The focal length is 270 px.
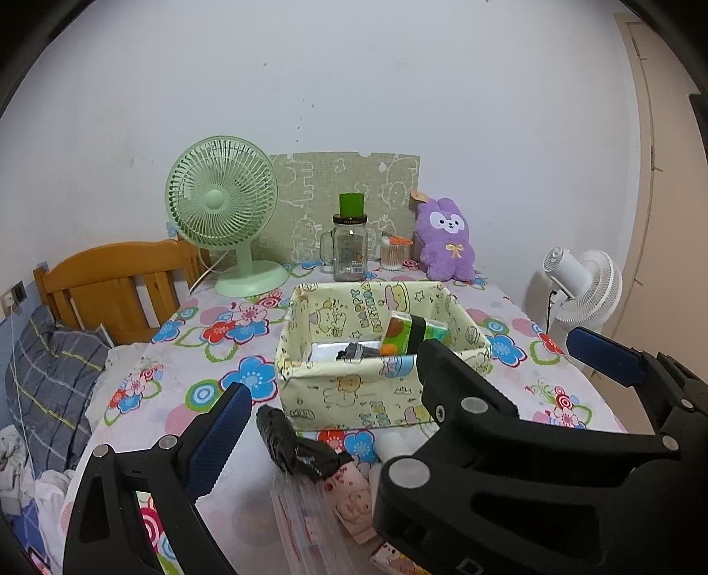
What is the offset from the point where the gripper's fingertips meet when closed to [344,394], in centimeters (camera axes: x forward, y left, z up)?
(9.8, 1.1, -3.9)

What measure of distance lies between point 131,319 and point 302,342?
0.782m

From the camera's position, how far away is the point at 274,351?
0.379 meters

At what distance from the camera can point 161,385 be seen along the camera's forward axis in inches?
11.68

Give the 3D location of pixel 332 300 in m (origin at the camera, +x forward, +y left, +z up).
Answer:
(0.348, 0.031, 0.011)

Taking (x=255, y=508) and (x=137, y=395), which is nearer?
(x=255, y=508)

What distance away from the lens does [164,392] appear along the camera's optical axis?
28.8 centimetres

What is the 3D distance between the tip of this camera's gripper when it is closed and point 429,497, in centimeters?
9.2

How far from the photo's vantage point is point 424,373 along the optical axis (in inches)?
3.79

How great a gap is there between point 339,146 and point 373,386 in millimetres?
574

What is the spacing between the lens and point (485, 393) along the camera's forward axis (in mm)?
67

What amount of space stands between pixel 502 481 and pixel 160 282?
0.853 m

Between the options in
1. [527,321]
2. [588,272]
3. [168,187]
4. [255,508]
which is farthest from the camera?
[588,272]

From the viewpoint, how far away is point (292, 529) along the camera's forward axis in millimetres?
155

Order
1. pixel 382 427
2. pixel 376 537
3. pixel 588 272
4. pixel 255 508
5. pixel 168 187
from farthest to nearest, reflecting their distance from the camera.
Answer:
pixel 588 272 → pixel 168 187 → pixel 382 427 → pixel 255 508 → pixel 376 537

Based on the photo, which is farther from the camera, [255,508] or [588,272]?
[588,272]

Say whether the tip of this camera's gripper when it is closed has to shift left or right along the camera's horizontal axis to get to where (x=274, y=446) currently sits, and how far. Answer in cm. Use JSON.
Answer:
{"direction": "left", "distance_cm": 6.9}

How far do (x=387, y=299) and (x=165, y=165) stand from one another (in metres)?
0.679

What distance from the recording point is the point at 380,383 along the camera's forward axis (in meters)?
0.226

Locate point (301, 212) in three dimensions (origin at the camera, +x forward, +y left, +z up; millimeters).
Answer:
(641, 139, 241)

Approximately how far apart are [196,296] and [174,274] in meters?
0.224

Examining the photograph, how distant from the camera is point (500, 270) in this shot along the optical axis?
2.549 feet

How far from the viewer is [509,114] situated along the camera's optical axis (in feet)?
1.753

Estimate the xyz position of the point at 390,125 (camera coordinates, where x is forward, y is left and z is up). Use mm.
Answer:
(551, -82, 448)

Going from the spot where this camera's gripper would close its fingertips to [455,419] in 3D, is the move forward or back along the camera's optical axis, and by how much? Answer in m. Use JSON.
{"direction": "back", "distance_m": 0.071}

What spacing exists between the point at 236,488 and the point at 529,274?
96.6 centimetres

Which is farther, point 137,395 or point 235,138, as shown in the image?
point 235,138
